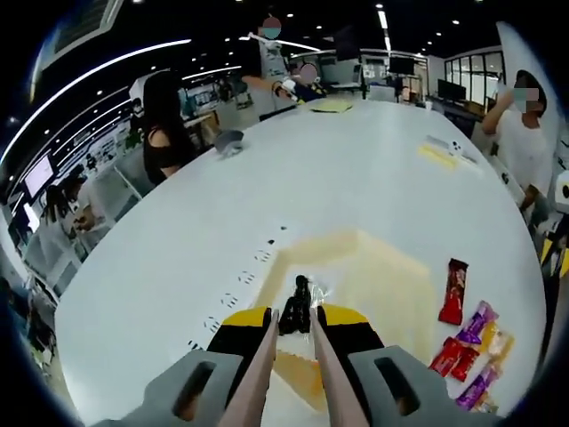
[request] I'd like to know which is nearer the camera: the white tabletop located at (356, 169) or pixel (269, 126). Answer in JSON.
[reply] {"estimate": "white tabletop located at (356, 169)"}
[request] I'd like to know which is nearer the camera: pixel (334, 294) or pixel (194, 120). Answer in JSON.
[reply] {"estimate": "pixel (334, 294)"}
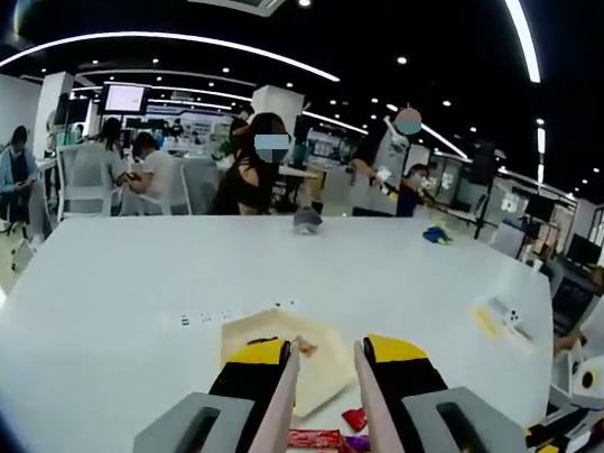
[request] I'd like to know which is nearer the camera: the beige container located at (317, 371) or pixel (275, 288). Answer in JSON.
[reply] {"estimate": "beige container located at (317, 371)"}
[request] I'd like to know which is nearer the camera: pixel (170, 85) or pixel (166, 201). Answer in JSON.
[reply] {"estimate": "pixel (166, 201)"}
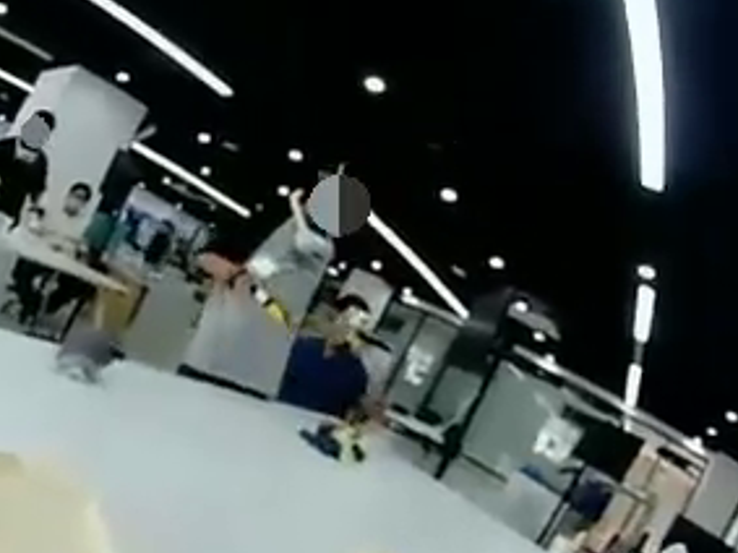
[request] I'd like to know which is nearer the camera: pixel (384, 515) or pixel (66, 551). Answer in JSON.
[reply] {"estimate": "pixel (66, 551)"}
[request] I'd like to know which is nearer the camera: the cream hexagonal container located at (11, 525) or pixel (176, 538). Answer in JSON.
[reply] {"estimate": "cream hexagonal container located at (11, 525)"}
